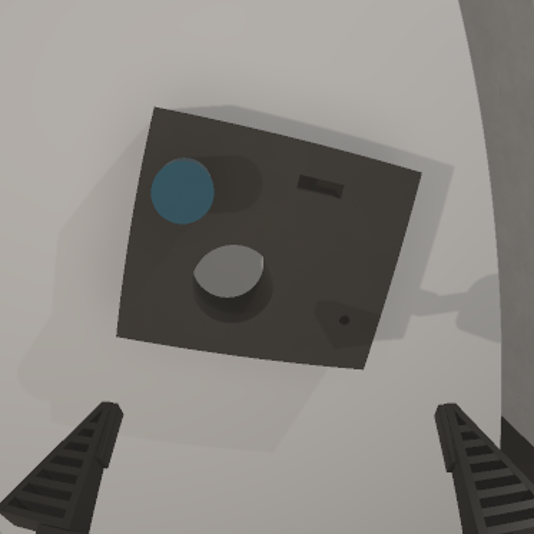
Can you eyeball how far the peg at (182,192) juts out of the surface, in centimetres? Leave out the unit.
2
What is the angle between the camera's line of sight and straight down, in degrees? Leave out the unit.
19
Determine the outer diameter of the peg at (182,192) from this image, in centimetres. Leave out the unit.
3
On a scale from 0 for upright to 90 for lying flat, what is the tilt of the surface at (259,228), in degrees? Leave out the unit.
90
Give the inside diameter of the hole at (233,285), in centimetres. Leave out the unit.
4
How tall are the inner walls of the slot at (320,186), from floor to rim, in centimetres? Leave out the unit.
1
